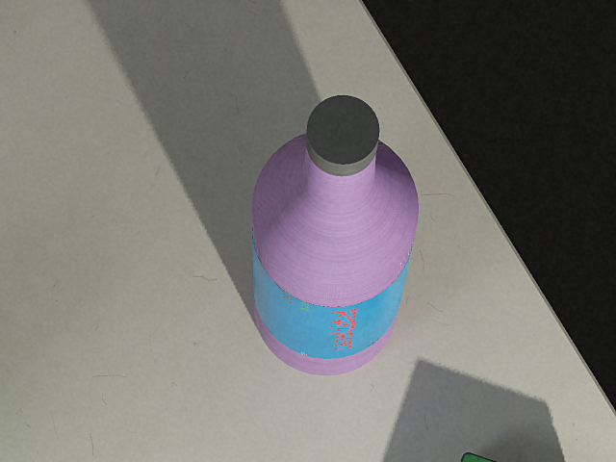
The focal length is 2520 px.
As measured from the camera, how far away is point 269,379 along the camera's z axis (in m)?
1.32

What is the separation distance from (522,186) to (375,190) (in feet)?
4.00

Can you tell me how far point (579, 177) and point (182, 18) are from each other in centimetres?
99.7

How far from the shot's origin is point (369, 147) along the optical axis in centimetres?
103.5

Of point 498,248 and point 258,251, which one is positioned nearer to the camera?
point 258,251

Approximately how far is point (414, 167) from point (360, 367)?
11.3 centimetres

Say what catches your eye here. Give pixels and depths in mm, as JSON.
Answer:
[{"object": "bottle", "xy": [332, 241], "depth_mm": 1111}]

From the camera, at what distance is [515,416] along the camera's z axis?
1313 mm

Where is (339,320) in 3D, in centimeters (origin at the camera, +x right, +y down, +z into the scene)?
(1.5, 4.3, 120.0)

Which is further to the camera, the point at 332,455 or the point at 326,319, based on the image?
the point at 332,455

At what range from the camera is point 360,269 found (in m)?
1.13

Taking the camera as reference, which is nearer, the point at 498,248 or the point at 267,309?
the point at 267,309

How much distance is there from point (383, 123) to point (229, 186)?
0.09 meters

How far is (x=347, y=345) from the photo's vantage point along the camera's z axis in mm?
1253

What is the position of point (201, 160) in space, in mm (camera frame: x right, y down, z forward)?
(-57, -38, 1347)

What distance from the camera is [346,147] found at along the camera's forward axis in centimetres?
103.5

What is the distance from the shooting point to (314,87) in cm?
135.9

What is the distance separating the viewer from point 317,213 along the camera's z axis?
110.0 cm
